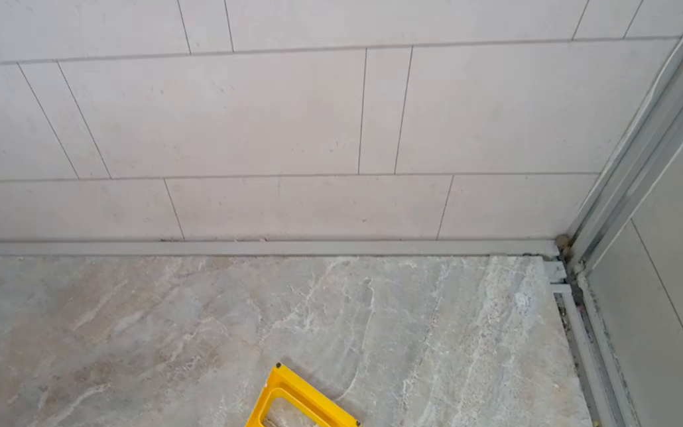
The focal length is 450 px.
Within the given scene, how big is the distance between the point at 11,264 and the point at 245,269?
28.7cm

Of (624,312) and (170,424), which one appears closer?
(170,424)

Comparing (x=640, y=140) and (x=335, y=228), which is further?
(x=335, y=228)

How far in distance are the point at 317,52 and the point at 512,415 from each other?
0.339m

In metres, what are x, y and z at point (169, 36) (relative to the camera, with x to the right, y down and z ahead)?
(-0.145, -0.133, 0.391)

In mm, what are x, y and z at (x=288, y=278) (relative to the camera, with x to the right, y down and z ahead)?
(-61, 69, 489)

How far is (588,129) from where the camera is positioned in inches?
18.22

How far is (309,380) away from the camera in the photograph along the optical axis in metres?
0.407

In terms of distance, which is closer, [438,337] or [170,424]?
[170,424]

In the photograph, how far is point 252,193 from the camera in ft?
1.658

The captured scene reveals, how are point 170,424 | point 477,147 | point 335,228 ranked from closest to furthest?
point 170,424
point 477,147
point 335,228

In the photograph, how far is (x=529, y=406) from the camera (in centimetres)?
39.6

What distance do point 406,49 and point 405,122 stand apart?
0.216 feet

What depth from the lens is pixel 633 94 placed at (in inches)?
17.24

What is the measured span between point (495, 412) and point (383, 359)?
0.354ft

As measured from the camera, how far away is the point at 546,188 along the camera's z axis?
50.9cm

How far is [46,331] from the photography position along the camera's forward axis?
17.18 inches

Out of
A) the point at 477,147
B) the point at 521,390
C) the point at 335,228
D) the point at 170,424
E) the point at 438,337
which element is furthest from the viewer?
the point at 335,228

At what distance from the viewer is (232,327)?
444 millimetres

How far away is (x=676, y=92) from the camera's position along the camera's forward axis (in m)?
0.409

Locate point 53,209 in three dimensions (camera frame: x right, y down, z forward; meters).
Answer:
(-0.346, -0.004, 0.512)

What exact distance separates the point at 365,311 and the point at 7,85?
15.53 inches

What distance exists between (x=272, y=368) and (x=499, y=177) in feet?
0.974
